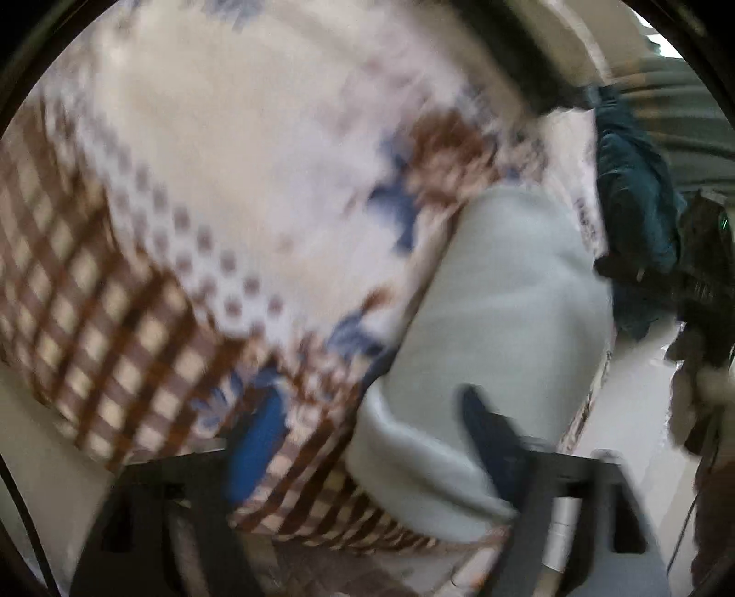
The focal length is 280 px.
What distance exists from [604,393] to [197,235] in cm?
111.0

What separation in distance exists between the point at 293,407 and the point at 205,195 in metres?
0.163

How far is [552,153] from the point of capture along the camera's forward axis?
0.399m

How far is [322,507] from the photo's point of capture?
0.707 ft

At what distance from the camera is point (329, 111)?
0.190 meters

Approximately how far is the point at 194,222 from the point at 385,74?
229 millimetres

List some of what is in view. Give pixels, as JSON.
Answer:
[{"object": "dark teal garment", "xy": [639, 202]}, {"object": "pants", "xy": [505, 312]}]

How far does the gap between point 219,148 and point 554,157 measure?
562 mm

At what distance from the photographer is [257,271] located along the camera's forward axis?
0.179 meters

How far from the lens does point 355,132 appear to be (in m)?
0.205

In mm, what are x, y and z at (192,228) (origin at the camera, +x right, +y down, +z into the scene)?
(-113, -53, 150)

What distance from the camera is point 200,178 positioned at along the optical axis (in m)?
0.147

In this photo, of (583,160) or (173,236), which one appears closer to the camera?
(173,236)

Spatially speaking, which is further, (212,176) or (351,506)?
(351,506)

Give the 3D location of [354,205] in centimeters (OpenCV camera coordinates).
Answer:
(-1.2, -8.3, 21.3)

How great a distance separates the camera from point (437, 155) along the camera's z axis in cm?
25.3

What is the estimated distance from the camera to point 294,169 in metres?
0.183

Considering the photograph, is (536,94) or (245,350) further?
(536,94)
